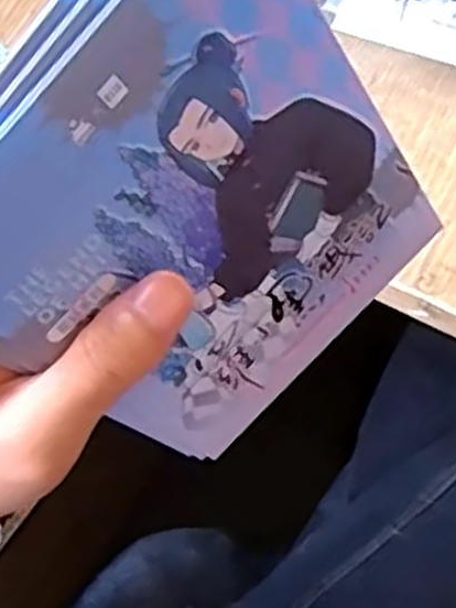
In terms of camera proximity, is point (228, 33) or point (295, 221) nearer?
point (228, 33)

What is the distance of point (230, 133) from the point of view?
8.42 inches

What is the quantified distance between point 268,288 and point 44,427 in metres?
0.078

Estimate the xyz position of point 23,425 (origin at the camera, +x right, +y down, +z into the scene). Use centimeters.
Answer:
(-5.4, 3.2, 22.5)

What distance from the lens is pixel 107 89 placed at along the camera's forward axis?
188 mm

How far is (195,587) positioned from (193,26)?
0.512 metres

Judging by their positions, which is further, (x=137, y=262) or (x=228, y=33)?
(x=137, y=262)

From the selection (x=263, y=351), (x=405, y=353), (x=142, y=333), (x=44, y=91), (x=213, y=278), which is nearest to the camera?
(x=44, y=91)

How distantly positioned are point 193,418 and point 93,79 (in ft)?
0.402

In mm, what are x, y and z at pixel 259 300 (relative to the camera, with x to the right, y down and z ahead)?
(9, -1, 257)

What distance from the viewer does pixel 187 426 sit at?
0.274 m

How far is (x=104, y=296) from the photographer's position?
222mm

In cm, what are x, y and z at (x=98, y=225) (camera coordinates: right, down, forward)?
(-3.1, -1.9, 20.8)

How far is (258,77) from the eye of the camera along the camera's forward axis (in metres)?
0.209

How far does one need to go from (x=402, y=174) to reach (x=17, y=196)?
122 millimetres

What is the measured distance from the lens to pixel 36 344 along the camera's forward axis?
219mm

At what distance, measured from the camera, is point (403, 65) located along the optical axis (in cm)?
45.3

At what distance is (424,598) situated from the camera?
44.7 cm

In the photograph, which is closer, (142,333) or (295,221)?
(142,333)

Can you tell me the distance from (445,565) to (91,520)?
757 millimetres

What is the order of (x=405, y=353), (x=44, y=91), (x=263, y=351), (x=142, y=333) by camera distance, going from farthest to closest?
(x=405, y=353) > (x=263, y=351) > (x=142, y=333) > (x=44, y=91)

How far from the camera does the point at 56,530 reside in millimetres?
1128

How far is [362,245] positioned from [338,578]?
0.276 meters
